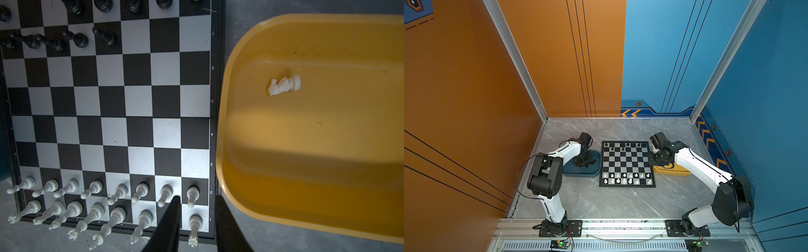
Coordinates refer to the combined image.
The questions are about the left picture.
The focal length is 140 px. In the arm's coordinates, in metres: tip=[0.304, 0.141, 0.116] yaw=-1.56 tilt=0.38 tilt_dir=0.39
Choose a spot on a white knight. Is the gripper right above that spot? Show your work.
White knight: at (283, 84)
Spot straight below the gripper: (205, 157)
Gap right in the picture ≈ 0.088 m
Gap up in the picture ≈ 0.083 m
Picture right, in the arm's axes = (cos(yaw), sin(yaw)) = (cos(-1.56), sin(-1.56)) = (0.011, -1.000)
Picture up, in the arm's axes = (-sin(yaw), cos(yaw)) = (1.000, 0.011)
Move = gap right · picture right + gap up · picture up = 0.088 · (0.011, -1.000) + 0.083 · (1.000, 0.011) = (0.084, -0.087) m
Goal = tip + move = (0.304, 0.141) + (0.084, -0.087) = (0.388, 0.054) m
Length of the move = √(0.084² + (-0.087)²) = 0.121 m
Lined up (within 0.02 m)? 0.121 ≥ 0.02, so no
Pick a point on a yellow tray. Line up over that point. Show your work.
Yellow tray: at (306, 153)
Spot straight below the gripper: (205, 157)
Gap right in the picture ≈ 0.124 m
Gap up in the picture ≈ 0.005 m
Picture right, in the arm's axes = (cos(yaw), sin(yaw)) = (cos(-1.56), sin(-1.56)) = (0.011, -1.000)
Picture up, in the arm's axes = (-sin(yaw), cos(yaw)) = (1.000, 0.011)
Move = gap right · picture right + gap up · picture up = 0.124 · (0.011, -1.000) + 0.005 · (1.000, 0.011) = (0.006, -0.124) m
Goal = tip + move = (0.304, 0.141) + (0.006, -0.124) = (0.310, 0.017) m
Length of the move = √(0.006² + (-0.124)²) = 0.124 m
Lined up before moving (within 0.02 m)? 0.124 ≥ 0.02, so no
